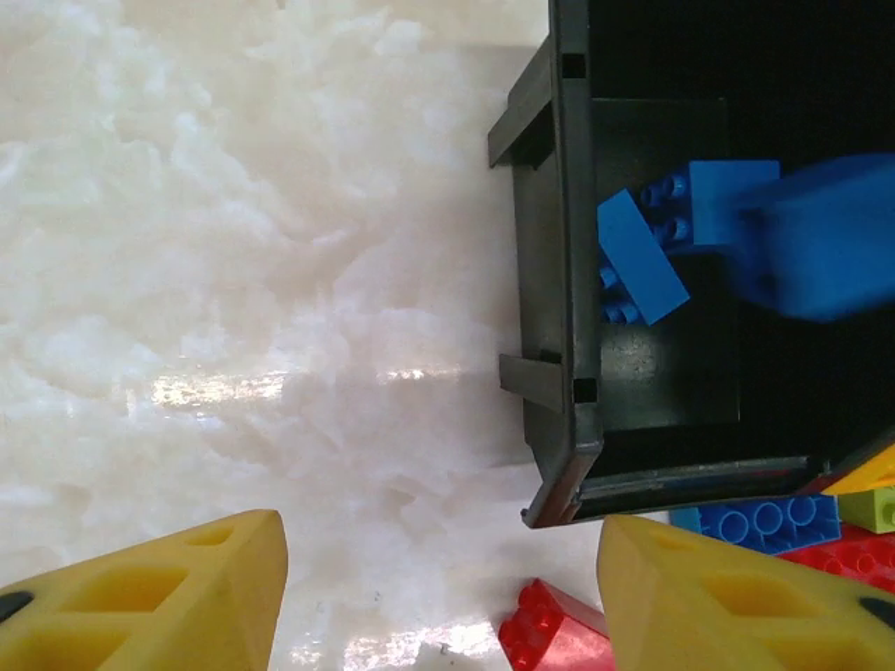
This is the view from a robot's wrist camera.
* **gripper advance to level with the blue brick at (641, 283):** 122 millimetres
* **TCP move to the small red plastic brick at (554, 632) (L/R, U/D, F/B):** 42 millimetres to the right, 114 millimetres down, 65 millimetres forward
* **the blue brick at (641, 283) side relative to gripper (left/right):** right
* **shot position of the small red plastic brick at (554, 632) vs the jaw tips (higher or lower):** lower
